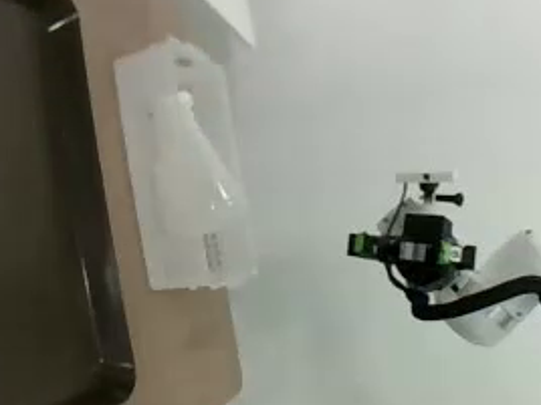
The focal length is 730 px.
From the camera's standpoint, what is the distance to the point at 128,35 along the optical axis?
0.883 metres

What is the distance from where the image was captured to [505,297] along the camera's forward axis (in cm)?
90.2

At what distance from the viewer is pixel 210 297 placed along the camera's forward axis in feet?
3.278

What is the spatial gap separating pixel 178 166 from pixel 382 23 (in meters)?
1.011

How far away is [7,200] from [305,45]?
1.232 m

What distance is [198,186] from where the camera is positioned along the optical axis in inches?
32.68

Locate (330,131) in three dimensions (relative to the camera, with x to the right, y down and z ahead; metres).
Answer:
(0.138, -0.167, 1.715)

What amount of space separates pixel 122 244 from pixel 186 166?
11.7 cm

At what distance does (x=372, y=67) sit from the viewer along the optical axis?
1682 mm

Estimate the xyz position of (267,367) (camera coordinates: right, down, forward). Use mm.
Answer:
(-10, 412, 1802)

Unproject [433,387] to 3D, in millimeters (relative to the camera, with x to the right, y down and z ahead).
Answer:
(406, 461, 1760)

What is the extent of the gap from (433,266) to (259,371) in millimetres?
1014

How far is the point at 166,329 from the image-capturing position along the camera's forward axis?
0.825 m

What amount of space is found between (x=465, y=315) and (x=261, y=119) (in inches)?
36.39

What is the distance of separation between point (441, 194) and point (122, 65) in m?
0.426

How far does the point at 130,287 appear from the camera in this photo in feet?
2.494

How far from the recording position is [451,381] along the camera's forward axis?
1.748 m

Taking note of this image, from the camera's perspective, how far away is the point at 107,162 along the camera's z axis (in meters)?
0.760

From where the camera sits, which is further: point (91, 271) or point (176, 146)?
point (176, 146)
